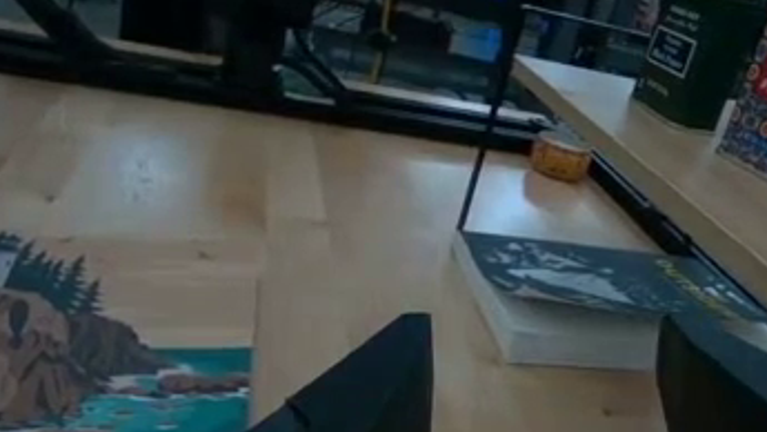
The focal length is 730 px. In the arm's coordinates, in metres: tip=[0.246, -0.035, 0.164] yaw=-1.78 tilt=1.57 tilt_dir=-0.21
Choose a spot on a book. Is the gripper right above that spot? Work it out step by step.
Book: at (576, 301)
Going straight down, the gripper lands: below the picture
Offset right in the picture ≈ 0.087 m
Offset up in the picture ≈ 0.316 m
Picture right, in the arm's axes = (cos(yaw), sin(yaw)) = (cos(-1.78), sin(-1.78)) = (-0.208, -0.978)
Picture up, in the arm's axes = (-sin(yaw), cos(yaw)) = (0.978, -0.208)
Move = offset right · picture right + offset up · picture up = 0.087 · (-0.208, -0.978) + 0.316 · (0.978, -0.208) = (0.291, -0.151) m
Goal = tip + move = (0.246, -0.035) + (0.291, -0.151) = (0.537, -0.186) m
Distance to move = √(0.291² + (-0.151)²) = 0.328 m
Lined up (within 0.02 m)? 0.328 ≥ 0.02, so no
